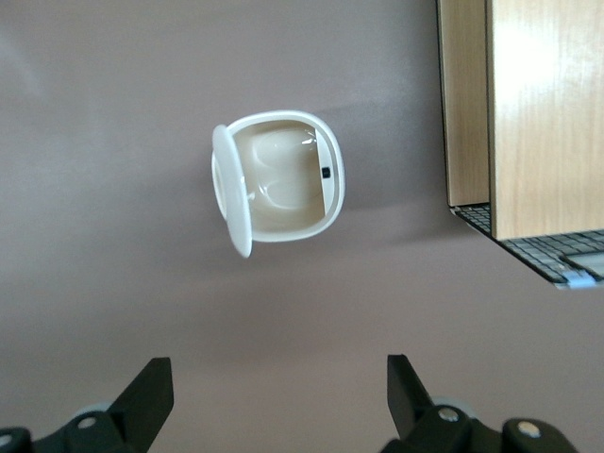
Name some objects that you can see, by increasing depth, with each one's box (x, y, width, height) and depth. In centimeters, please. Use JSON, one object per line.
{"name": "laptop", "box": [451, 204, 153, 85], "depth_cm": 27.7}
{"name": "wooden box", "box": [438, 0, 166, 239], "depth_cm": 29.8}
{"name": "white trash bin", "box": [211, 110, 133, 148], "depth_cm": 49.7}

